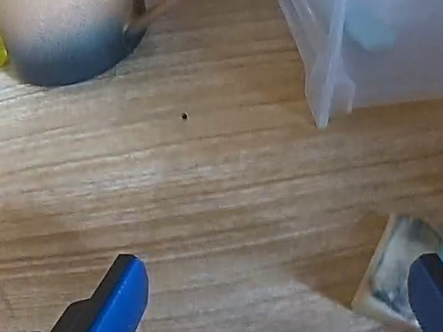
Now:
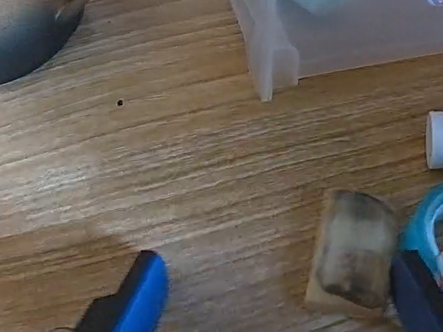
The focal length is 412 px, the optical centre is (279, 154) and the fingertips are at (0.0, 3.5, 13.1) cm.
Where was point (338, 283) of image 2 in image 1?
[386, 293]
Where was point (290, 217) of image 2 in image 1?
[340, 233]
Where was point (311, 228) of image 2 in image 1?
[360, 244]
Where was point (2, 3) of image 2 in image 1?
[76, 11]
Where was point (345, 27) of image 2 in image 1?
[396, 64]
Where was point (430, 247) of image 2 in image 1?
out of view
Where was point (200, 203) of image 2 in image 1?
[259, 214]
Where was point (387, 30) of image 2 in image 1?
[433, 69]
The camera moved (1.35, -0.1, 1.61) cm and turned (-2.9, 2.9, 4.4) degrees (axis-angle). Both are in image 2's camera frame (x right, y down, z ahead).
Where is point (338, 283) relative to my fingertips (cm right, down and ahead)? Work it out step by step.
Match in image 1: (386, 293)
Lens distortion: too large to triangulate
Depth by eye ≈ 11.4 cm
Right of the camera = (x - centre x) · depth / focal length = (338 - 279) · 11.4 / 412 = 1.6 cm
Down from the camera = (y - centre y) · depth / focal length = (283 - 154) · 11.4 / 412 = 3.6 cm
From the fingertips = (right, down, depth) - fingertips = (1.6, 3.6, 11.4) - (0.0, 3.5, 13.1) = (1.6, 0.1, -1.7) cm
Between the fingers? yes
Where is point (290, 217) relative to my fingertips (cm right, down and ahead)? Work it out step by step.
Match in image 1: (340, 233)
Lens distortion: small
With the camera's turn undone = (340, 233) rotated by (2.9, -2.9, -4.4) degrees = (323, 207)
Parallax in x = 323 - 290 = 33 px
Pixels from centre = 323 - 279 = 44 px
Depth = (focal length · move right - pixels from centre · move ahead) / parallax = (412 · 1.35 - 44 · 1.61) / 33 = (556.2 - 70.84) / 33 = 485.36 / 33 = 14.7 cm
Right of the camera = (x - centre x) · depth / focal length = (290 - 279) · 14.7 / 412 = 0.4 cm
Down from the camera = (y - centre y) · depth / focal length = (217 - 154) · 14.7 / 412 = 2.2 cm
From the fingertips = (right, down, depth) - fingertips = (0.4, 2.2, 14.7) - (0.0, 3.5, 13.1) = (0.4, -1.3, 1.6) cm
Between the fingers? no
